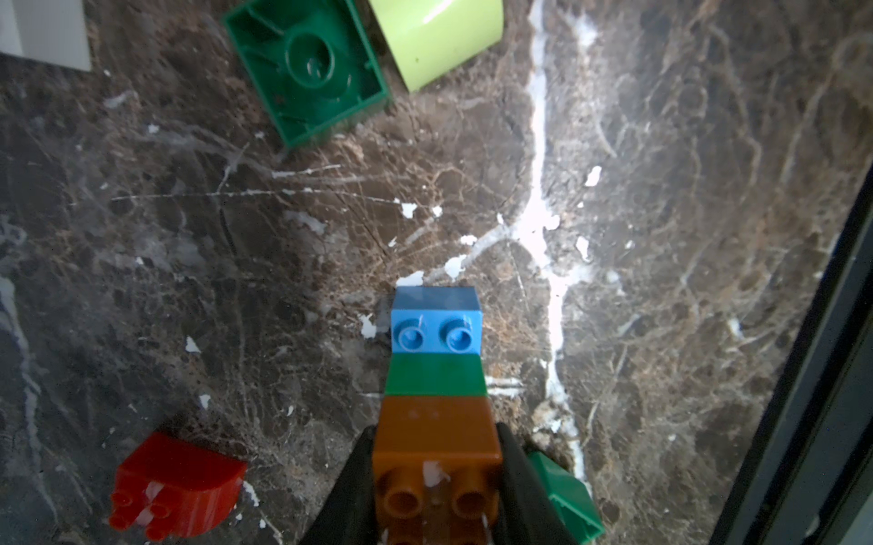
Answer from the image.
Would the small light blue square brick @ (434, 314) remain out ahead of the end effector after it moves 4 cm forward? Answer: no
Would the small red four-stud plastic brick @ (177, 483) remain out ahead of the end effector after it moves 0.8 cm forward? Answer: yes
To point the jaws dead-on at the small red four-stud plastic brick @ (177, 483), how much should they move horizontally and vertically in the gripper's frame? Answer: 11.3 cm left, 5.6 cm down
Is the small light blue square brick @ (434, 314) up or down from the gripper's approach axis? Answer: up
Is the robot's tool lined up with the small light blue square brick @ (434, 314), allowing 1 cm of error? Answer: no
